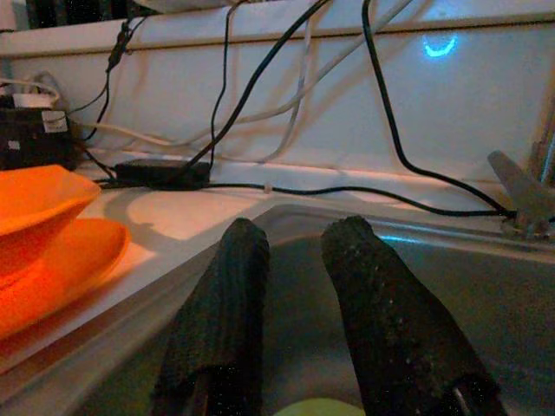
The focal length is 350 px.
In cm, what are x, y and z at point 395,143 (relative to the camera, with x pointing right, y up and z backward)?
(11.4, 6.0, -33.7)

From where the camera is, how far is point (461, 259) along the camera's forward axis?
0.323 meters

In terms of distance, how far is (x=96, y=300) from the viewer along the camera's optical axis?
0.748 feet

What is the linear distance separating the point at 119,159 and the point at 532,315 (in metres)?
0.594

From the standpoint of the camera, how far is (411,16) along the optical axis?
34.6 cm

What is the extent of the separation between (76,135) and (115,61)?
22.0 cm

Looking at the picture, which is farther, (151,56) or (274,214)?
(151,56)

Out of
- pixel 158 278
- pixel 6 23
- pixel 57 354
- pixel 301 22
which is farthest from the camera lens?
pixel 6 23

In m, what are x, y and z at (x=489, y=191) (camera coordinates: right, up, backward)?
(0.227, 0.015, -0.372)

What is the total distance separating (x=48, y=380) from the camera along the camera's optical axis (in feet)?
0.531

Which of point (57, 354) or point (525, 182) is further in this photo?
point (525, 182)

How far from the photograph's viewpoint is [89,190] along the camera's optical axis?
266 mm

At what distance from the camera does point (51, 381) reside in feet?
0.529

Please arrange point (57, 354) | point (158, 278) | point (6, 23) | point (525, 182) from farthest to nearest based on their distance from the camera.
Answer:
1. point (6, 23)
2. point (525, 182)
3. point (158, 278)
4. point (57, 354)

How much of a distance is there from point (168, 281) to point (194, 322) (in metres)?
0.203

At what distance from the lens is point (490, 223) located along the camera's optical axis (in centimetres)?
36.0

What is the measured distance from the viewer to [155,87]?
1.720 ft

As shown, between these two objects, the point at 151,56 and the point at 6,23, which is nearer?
the point at 151,56

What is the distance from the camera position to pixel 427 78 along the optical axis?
36.8 centimetres

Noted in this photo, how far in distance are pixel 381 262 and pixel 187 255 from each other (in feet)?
0.802

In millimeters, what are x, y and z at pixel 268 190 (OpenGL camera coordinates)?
(-13, 20, -469)

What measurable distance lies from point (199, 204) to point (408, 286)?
0.381m

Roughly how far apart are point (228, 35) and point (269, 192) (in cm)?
20.7
